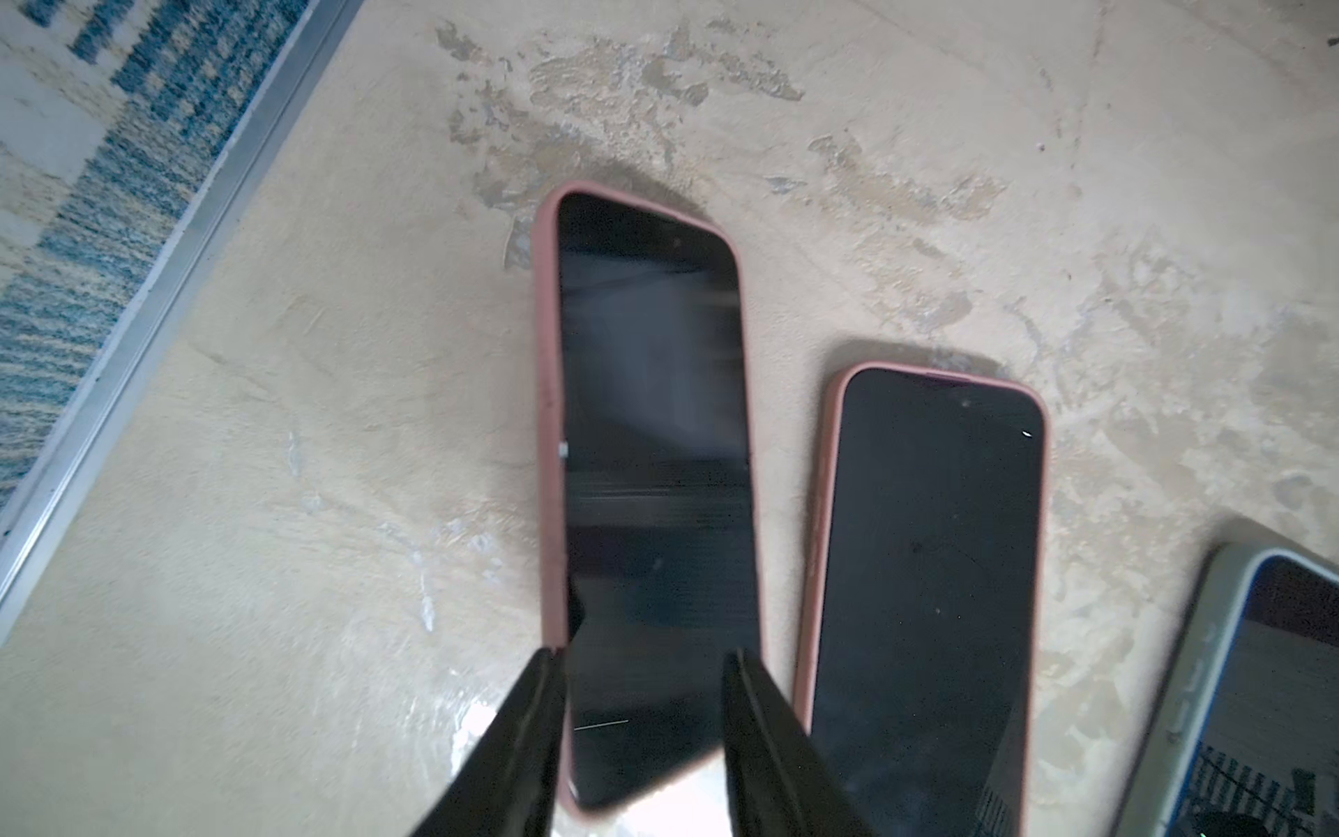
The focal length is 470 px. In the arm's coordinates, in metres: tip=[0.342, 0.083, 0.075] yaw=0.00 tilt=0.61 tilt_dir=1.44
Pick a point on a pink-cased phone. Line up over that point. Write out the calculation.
Pink-cased phone: at (825, 475)
Spot straight below the gripper: (640, 621)
Gap right in the picture ≈ 0.059 m
Gap up in the picture ≈ 0.037 m
Picture right, in the arm's axes = (cos(yaw), sin(yaw)) = (cos(0.00), sin(0.00)) = (1.000, 0.000)
Picture up, in the arm's axes = (-sin(yaw), cos(yaw)) = (0.000, 1.000)
Move = gap right × picture right + gap up × picture up = 0.059 × (1.000, 0.000) + 0.037 × (0.000, 1.000) = (0.059, 0.037) m
Target = tip + move = (0.342, 0.083) + (0.059, 0.037) = (0.401, 0.120) m
Length of the move = √(0.059² + 0.037²) = 0.070 m
Lined up to begin with (within 0.02 m)? 0.070 ≥ 0.02, so no
